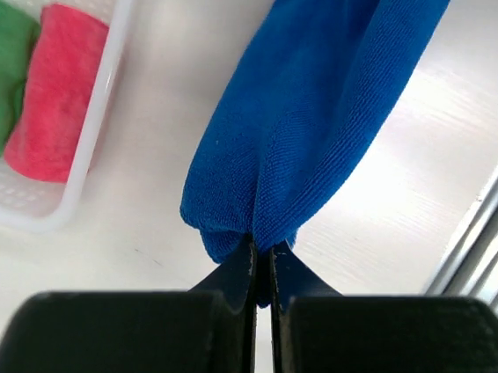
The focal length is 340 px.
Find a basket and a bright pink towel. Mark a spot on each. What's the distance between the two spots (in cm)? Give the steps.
Basket: pixel (23, 203), depth ~ 35.3 cm
Bright pink towel: pixel (68, 51), depth ~ 29.4 cm
Difference in the image plane ~ 15.9 cm
Depth difference = 35.3 - 29.4 = 5.9 cm
Distance = sqrt(difference in the image plane**2 + depth difference**2) = sqrt(15.9**2 + 5.9**2) = 17.0 cm
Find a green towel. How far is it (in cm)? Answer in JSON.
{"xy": [11, 32], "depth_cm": 31.5}
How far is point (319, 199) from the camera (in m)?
0.13
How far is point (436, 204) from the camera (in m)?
0.39
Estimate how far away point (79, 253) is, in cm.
40.7
